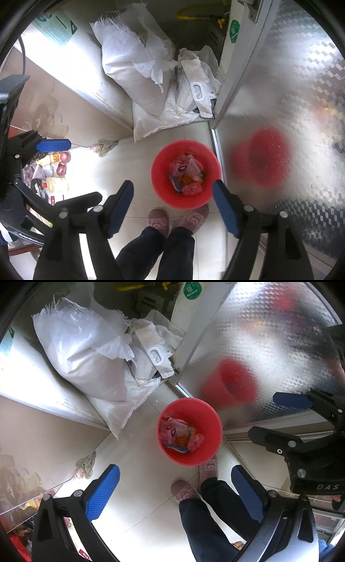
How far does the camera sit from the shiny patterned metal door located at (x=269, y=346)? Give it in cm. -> 16.5 cm
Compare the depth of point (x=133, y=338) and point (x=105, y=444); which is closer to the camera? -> Point (x=133, y=338)
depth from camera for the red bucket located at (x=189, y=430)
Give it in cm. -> 58.8 cm
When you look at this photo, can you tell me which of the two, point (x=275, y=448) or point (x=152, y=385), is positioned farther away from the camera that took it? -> Point (x=152, y=385)
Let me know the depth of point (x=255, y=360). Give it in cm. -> 21.7 cm
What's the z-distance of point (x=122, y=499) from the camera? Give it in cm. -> 54.7 cm
